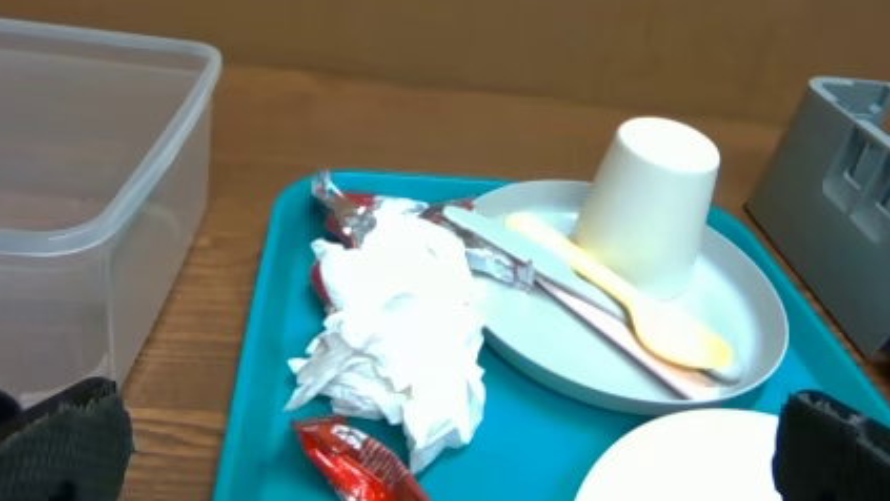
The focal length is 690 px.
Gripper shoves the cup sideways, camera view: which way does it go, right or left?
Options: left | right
right
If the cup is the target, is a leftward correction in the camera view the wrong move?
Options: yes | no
yes
